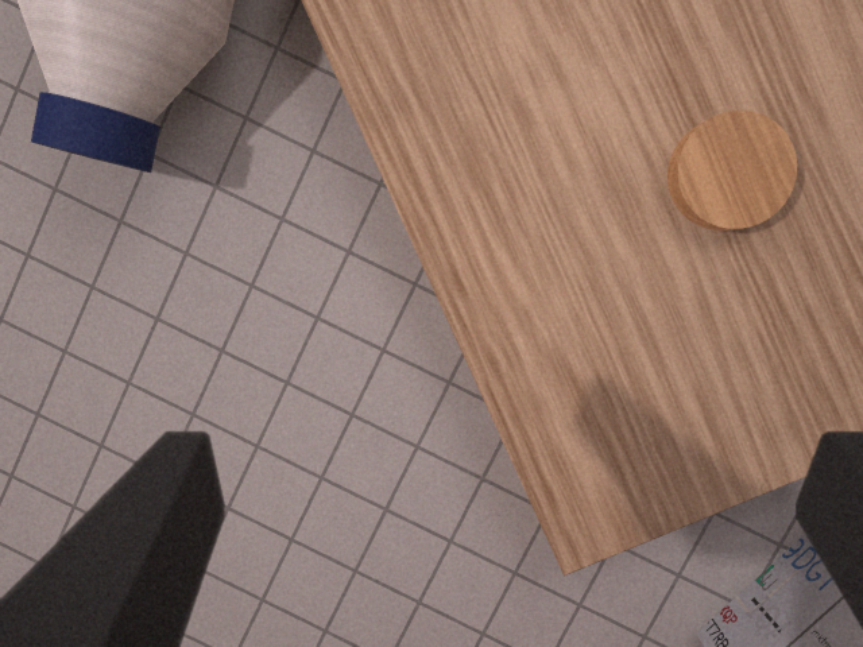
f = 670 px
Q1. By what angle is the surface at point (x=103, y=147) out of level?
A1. 37°

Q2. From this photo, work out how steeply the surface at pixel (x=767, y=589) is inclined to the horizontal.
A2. 90°

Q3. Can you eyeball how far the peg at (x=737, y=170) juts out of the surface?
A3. 9 millimetres

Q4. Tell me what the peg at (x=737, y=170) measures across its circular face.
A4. 30 millimetres

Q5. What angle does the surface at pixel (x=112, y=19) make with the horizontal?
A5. 37°

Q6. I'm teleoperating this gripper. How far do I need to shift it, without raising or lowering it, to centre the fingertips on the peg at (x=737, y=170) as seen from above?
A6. 81 millimetres

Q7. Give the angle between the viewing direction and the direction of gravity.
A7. 6°

